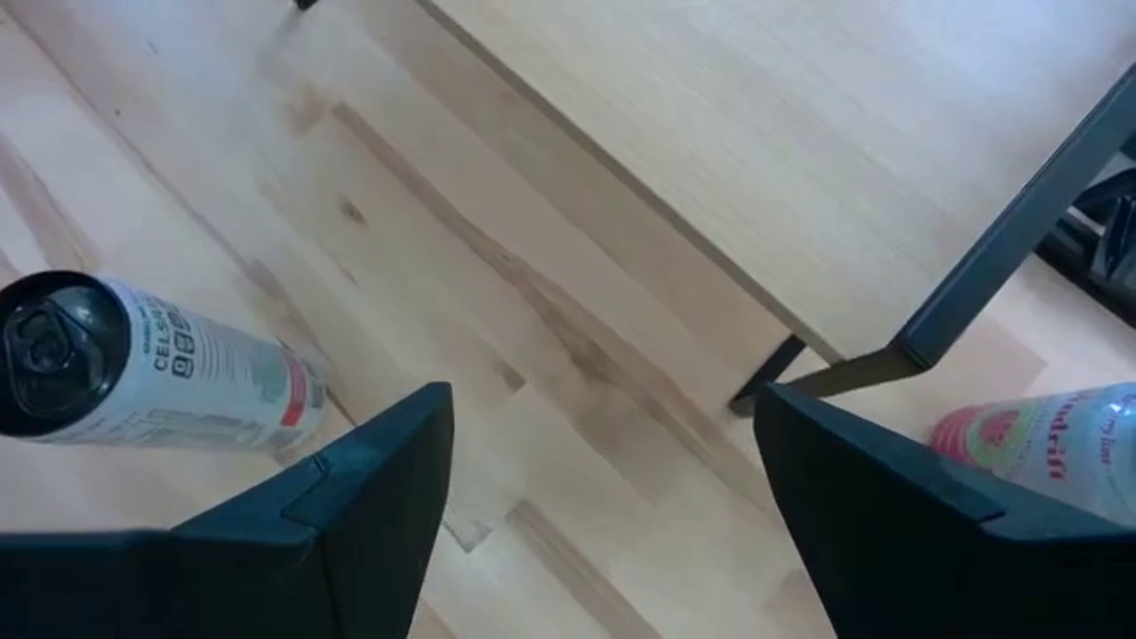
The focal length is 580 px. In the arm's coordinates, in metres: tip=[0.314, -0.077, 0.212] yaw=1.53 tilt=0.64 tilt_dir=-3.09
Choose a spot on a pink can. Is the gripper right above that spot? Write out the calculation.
Pink can: pixel (1049, 449)
Where the gripper would land: (613, 462)
Offset right in the image ≈ 0.174 m
Offset up in the image ≈ 0.000 m
Image right, in the arm's axes = (cos(yaw), sin(yaw)) = (cos(1.53), sin(1.53)) = (0.041, 0.999)
Image up, in the arm's axes = (-sin(yaw), cos(yaw)) = (-0.999, 0.041)
Move = offset right × image right + offset up × image up = 0.174 × (0.041, 0.999) + 0.000 × (-0.999, 0.041) = (0.007, 0.174) m
New position = tip + move = (0.314, -0.077) + (0.007, 0.174) = (0.321, 0.097) m
Length of the move = √(0.007² + 0.174²) = 0.174 m
Lined up (within 0.02 m)? 0.174 ≥ 0.02, so no
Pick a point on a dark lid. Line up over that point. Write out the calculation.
Dark lid: pixel (61, 355)
Where the gripper would land: (613, 462)
Offset right in the image ≈ -0.175 m
Offset up in the image ≈ 0.027 m
Image right, in the arm's axes = (cos(yaw), sin(yaw)) = (cos(1.53), sin(1.53)) = (0.041, 0.999)
Image up, in the arm's axes = (-sin(yaw), cos(yaw)) = (-0.999, 0.041)
Move = offset right × image right + offset up × image up = -0.175 × (0.041, 0.999) + 0.027 × (-0.999, 0.041) = (-0.034, -0.174) m
New position = tip + move = (0.314, -0.077) + (-0.034, -0.174) = (0.280, -0.251) m
Length of the move = √((-0.034)² + (-0.174)²) = 0.177 m
Lined up to begin with (within 0.02 m)? 0.177 ≥ 0.02, so no
